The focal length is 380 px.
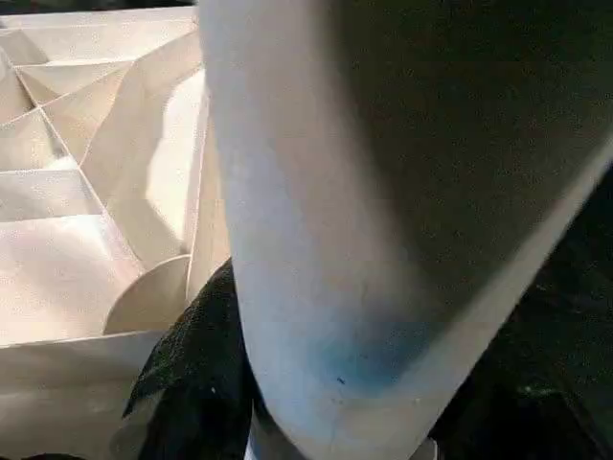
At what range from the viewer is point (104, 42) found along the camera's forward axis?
0.494 meters

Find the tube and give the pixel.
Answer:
(316,241)
